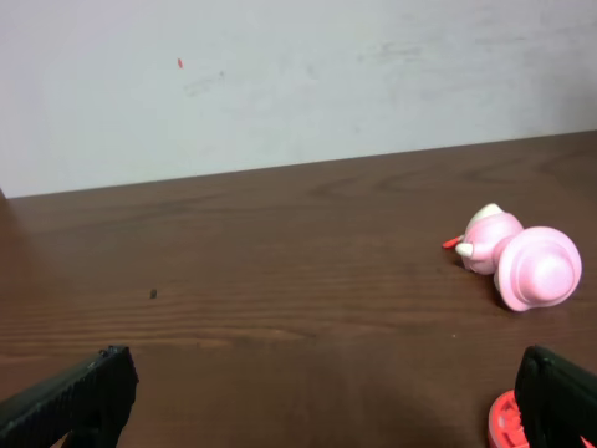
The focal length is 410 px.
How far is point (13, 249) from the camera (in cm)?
52.1
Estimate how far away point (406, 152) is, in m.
0.606
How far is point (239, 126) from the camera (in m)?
0.593
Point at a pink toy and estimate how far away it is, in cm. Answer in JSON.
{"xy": [532, 260], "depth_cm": 29.3}
